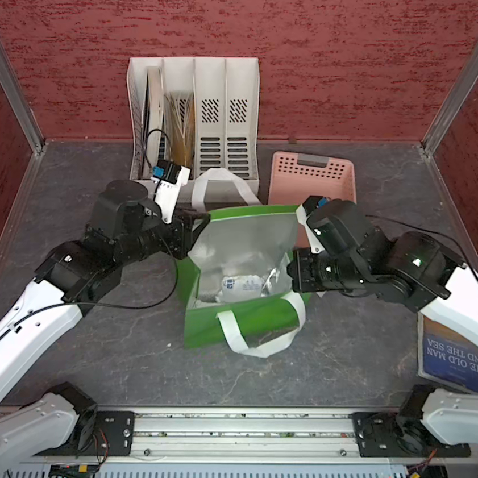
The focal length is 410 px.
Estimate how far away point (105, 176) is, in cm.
114.8
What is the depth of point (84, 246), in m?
0.54
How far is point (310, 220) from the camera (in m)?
0.56
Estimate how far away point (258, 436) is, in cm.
76.9
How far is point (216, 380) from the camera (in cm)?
81.8
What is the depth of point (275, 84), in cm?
111.4
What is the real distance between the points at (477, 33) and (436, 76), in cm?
13.3
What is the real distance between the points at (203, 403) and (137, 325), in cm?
20.8
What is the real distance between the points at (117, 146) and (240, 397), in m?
0.75
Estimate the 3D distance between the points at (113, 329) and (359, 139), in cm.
88.6
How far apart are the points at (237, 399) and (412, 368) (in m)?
0.36
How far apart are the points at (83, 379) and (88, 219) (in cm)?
38.6
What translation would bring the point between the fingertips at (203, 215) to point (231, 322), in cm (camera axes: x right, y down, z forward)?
4.8, 16.7, -6.0
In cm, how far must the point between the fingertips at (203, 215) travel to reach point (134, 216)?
20.2
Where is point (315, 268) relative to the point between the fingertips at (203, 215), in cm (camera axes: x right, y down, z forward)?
17.0, 6.8, -11.3
